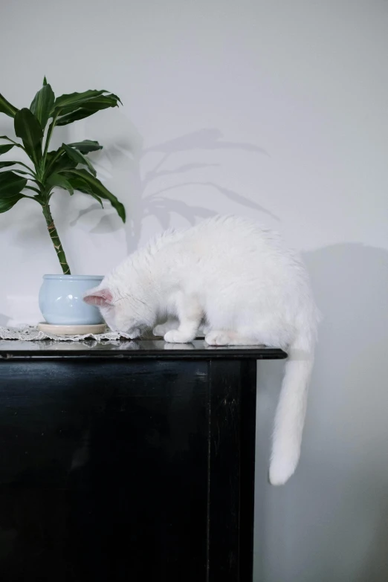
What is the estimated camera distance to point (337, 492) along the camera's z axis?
1.64m

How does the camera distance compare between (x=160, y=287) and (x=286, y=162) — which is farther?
(x=286, y=162)

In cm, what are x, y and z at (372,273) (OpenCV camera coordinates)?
(59, -6, 166)

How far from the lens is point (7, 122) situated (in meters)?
1.62

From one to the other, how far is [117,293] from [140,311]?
71mm

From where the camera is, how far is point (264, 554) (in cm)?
160

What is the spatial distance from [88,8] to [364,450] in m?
1.70

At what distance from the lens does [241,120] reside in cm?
165

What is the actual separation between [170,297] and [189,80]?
83 centimetres

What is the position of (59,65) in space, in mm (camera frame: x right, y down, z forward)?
(-433, -730, 1626)

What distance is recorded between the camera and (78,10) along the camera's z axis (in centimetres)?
164

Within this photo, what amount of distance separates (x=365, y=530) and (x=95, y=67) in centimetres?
174

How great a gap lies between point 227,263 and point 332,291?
67cm

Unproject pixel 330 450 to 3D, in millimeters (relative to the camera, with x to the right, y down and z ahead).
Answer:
(444, 521, 1641)

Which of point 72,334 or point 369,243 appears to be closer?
point 72,334

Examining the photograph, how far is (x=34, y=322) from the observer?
1585mm

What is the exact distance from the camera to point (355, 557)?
64.0 inches

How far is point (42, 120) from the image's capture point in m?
1.30

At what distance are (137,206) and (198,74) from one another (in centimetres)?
48

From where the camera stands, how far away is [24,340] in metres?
1.17

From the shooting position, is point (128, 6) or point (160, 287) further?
point (128, 6)
